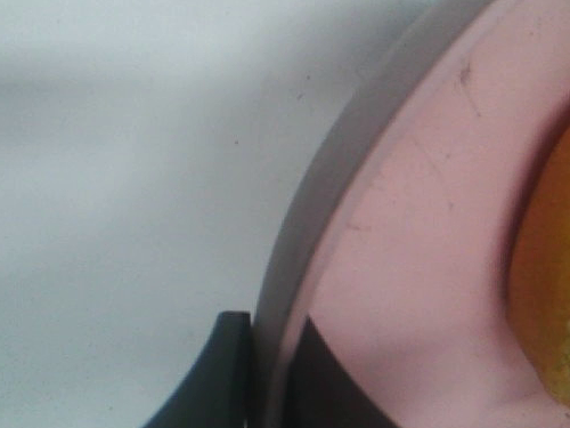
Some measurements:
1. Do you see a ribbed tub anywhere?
No
